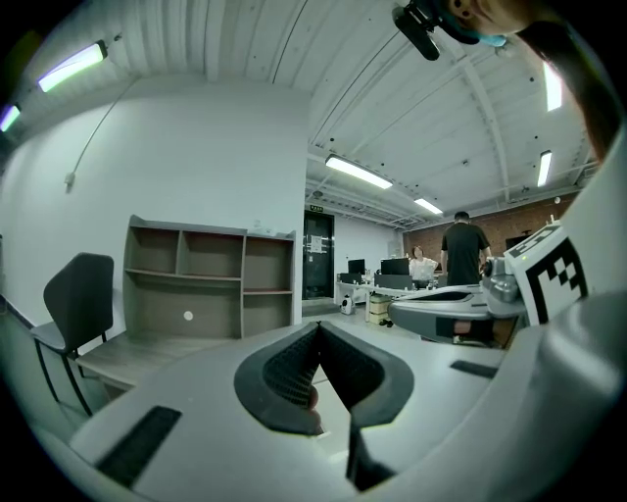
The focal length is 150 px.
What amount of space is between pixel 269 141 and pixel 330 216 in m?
3.298

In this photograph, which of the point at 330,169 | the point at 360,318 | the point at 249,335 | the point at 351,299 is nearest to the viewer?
the point at 249,335

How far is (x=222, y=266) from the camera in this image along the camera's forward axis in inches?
28.37

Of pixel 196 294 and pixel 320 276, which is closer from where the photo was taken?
pixel 196 294

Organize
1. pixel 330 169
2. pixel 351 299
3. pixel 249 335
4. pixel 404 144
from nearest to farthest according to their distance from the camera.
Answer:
pixel 249 335 → pixel 404 144 → pixel 330 169 → pixel 351 299

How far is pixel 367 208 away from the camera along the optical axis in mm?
3930

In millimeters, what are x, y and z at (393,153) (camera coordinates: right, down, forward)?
(1242, -1520, 1917)

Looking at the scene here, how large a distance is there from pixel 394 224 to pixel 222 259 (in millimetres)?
4963

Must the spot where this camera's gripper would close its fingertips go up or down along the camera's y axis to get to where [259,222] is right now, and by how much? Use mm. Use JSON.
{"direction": "up", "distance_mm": 205}

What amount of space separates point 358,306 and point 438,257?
294.4 cm

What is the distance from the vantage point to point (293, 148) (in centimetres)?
97.6

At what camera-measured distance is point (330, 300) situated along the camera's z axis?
3812 millimetres

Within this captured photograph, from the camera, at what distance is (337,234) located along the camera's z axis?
4.038 meters

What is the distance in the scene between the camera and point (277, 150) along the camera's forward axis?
0.919 metres

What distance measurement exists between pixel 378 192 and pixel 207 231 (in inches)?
134.26

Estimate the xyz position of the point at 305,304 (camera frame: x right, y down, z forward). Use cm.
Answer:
(-22.5, 135.1, 352.7)

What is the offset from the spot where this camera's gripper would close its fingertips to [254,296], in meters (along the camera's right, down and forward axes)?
(-0.343, 0.207, 0.661)

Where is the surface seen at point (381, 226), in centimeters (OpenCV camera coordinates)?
(226.5, -77.7, 468.6)

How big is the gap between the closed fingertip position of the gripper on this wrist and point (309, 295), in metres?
3.804

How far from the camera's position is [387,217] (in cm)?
426.6

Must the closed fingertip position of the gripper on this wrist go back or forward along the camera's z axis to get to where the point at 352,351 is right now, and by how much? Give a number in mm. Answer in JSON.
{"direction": "back", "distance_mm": 42}

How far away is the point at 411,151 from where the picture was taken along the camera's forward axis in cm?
179.7

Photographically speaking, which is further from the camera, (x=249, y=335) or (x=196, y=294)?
(x=249, y=335)

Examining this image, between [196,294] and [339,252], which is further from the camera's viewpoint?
[339,252]

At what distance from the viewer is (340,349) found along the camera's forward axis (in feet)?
0.251

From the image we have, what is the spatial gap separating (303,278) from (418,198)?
3.256 m

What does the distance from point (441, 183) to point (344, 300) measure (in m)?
3.463
